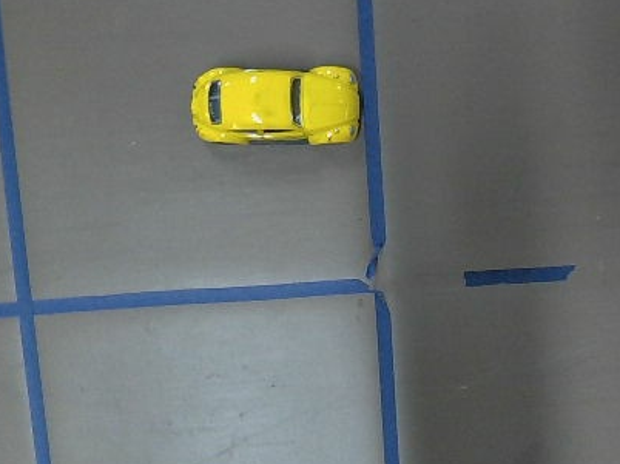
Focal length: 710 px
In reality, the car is four centimetres wide.
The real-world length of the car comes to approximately eleven centimetres.
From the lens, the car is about forty-three centimetres away.
